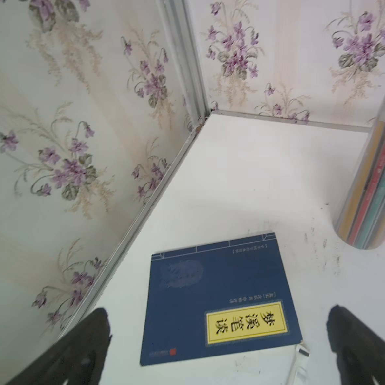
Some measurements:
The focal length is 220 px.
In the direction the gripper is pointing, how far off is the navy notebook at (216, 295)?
132 mm

